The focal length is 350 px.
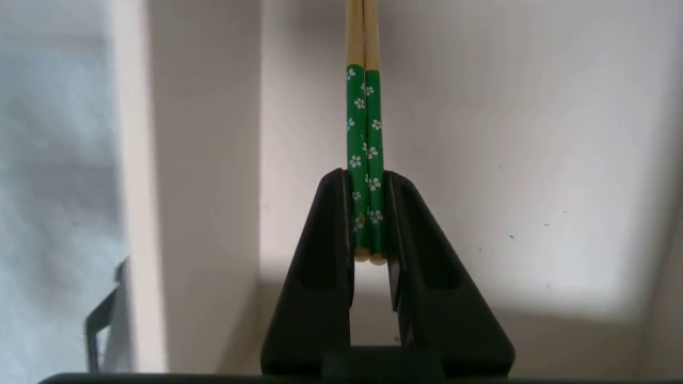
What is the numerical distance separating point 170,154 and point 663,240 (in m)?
0.349

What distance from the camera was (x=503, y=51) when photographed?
0.859 feet

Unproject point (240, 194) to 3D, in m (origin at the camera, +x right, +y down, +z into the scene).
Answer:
(-0.075, 0.002, 0.263)

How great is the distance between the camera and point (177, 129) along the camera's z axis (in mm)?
178

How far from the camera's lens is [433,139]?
0.278 metres

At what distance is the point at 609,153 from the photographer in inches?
10.32

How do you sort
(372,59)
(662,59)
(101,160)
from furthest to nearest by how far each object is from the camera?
(101,160) > (662,59) > (372,59)

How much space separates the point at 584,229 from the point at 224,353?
295mm

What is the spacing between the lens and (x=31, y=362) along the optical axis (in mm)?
1004

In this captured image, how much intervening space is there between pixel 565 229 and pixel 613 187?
1.84 inches

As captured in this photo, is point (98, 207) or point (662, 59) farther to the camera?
point (98, 207)

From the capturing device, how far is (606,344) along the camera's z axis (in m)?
0.290

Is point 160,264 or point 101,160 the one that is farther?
point 101,160

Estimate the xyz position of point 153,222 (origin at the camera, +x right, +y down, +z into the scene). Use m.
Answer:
(-0.088, 0.014, 0.165)

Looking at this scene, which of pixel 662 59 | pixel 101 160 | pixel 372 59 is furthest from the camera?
pixel 101 160

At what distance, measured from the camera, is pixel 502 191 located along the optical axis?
0.909ft

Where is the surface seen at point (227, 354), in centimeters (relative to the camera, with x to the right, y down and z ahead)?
(-8.6, 12.5, 26.6)

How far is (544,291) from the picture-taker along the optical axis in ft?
0.940

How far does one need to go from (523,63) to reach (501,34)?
0.090 ft

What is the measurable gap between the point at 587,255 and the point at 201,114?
0.996 ft

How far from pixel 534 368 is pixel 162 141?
339 mm

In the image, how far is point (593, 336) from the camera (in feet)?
0.950

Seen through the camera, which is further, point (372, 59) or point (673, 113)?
point (673, 113)
